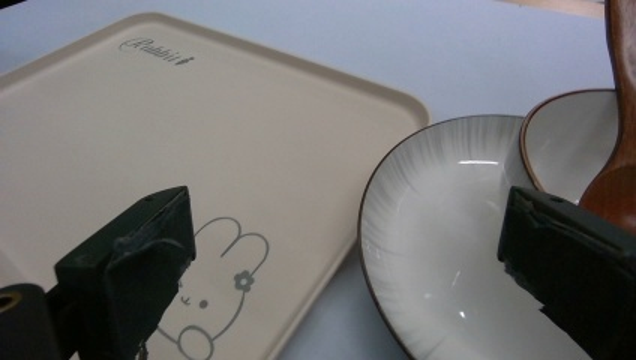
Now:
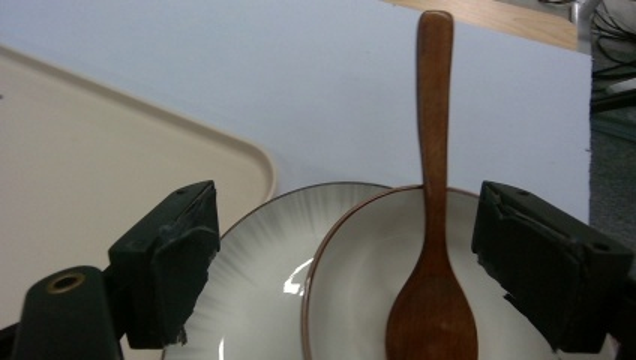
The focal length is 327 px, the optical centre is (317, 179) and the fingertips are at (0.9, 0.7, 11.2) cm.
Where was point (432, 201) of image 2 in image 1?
[628, 97]
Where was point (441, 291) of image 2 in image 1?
out of view
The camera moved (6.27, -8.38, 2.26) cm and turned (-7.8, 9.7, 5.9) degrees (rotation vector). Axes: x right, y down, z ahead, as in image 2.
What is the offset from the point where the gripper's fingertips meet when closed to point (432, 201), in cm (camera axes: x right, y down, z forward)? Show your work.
Same point in image 1: (628, 97)
Lens distortion: small
Without the rotation = (628, 97) rotated by (7.8, -9.7, -5.9) degrees = (537, 35)
Disparity in y = 35 - 201 = -166 px
Pixels from centre = 35 - 179 = -144 px
Depth = (focal length · move down - pixels from centre · move ahead) / disparity = (327 · (-8.38) - (-144) · 2.26) / (-166) = (-2740.26 - (-325.44)) / (-166) = -2414.82 / (-166) = 14.5 cm
Right of the camera = (x - centre x) · depth / focal length = (432 - 317) · 14.5 / 327 = 5.1 cm
Down from the camera = (y - centre y) · depth / focal length = (201 - 179) · 14.5 / 327 = 1.0 cm
From the fingertips = (right, down, depth) - fingertips = (5.1, 1.0, 14.5) - (0.9, 0.7, 11.2) = (4.2, 0.3, 3.3) cm
Between the fingers? no
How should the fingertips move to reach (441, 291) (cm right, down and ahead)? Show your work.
Same point in image 1: out of view, so can't triangulate
Depth ≈ 14.2 cm
Right of the camera = (x - centre x) · depth / focal length = (441 - 317) · 14.2 / 327 = 5.4 cm
Down from the camera = (y - centre y) · depth / focal length = (291 - 179) · 14.2 / 327 = 4.9 cm
From the fingertips = (right, down, depth) - fingertips = (5.4, 4.9, 14.2) - (0.9, 0.7, 11.2) = (4.5, 4.2, 3.0) cm
Between the fingers? no
